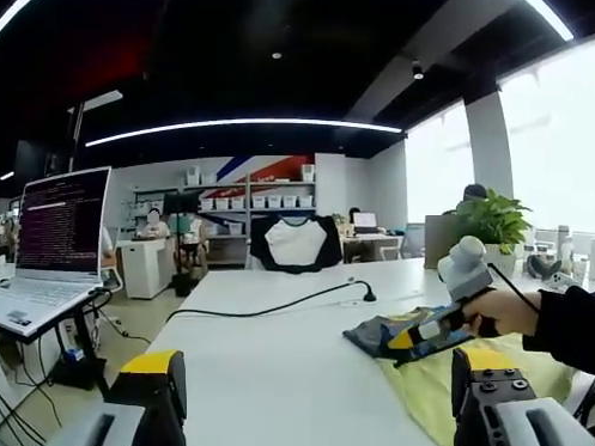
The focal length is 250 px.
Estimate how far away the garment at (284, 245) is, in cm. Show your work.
Real span ≈ 45.7 cm
Edges: (252, 245), (339, 245)
Apparent span = 339 − 252 = 87 px
Distance = focal length × real span ÷ apparent span = 250 × 45.7 ÷ 87 = 131.3 cm
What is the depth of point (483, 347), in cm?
35.4
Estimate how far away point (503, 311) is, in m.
0.241
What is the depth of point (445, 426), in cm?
19.9
